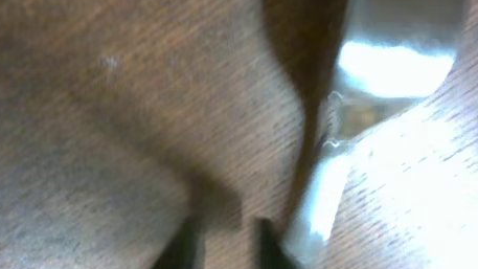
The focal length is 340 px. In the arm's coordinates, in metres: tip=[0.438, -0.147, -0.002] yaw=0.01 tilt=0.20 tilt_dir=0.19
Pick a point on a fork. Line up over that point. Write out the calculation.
Fork: pixel (407, 9)
Where the gripper would land: (220, 221)
Offset right in the image ≈ 0.044 m
Offset up in the image ≈ 0.060 m
Image right, in the arm's axes = (cos(yaw), sin(yaw)) = (cos(0.01), sin(0.01)) = (1.000, 0.010)
Image up, in the arm's axes = (-sin(yaw), cos(yaw)) = (-0.010, 1.000)
Move = offset right * image right + offset up * image up = 0.044 * (1.000, 0.010) + 0.060 * (-0.010, 1.000) = (0.043, 0.060) m
New position = tip + move = (0.438, -0.147) + (0.043, 0.060) = (0.481, -0.087) m
Distance to move = sqrt(0.043^2 + 0.060^2) = 0.074 m
Already lined up (within 0.02 m)? 0.074 >= 0.02, so no
